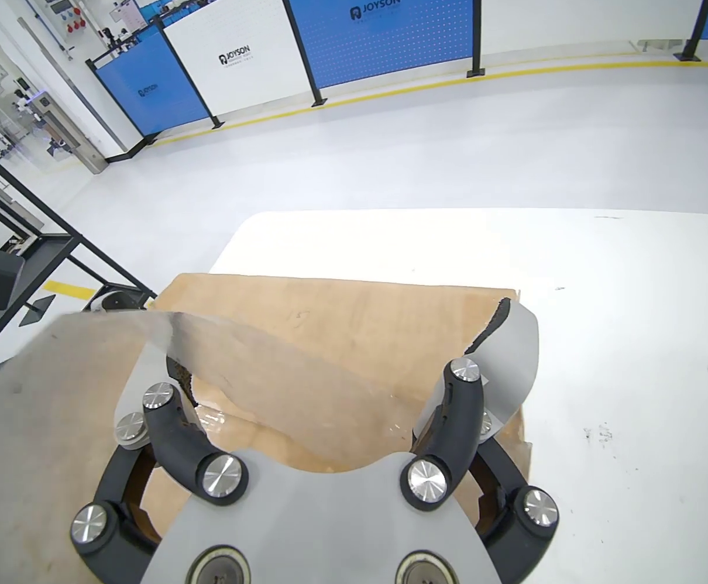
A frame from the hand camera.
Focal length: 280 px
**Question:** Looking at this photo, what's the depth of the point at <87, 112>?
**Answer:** 3097 mm

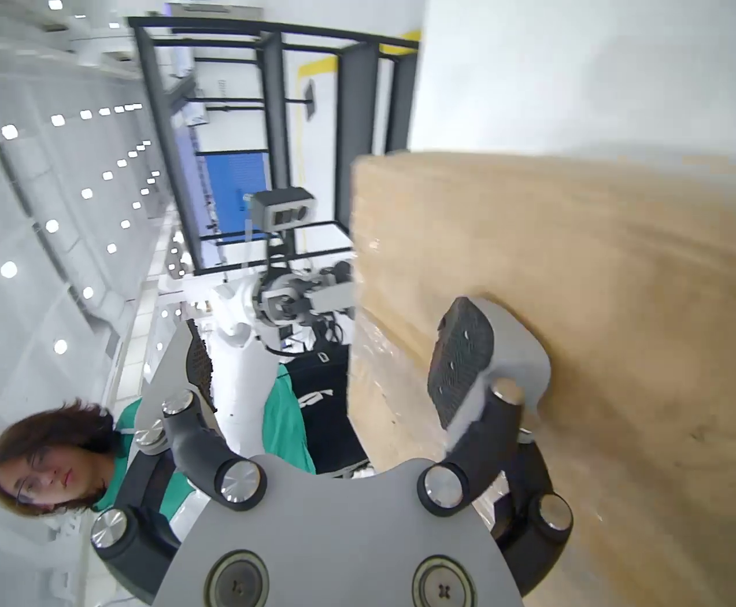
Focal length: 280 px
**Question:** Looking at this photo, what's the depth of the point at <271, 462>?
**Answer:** 61 mm

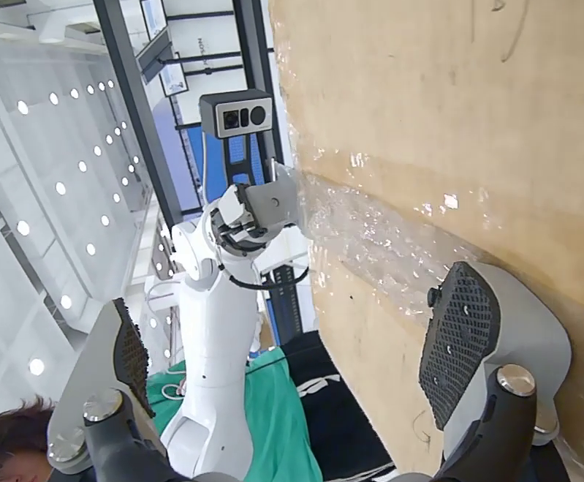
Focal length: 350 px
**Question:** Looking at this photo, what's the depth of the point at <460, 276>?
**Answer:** 91 mm

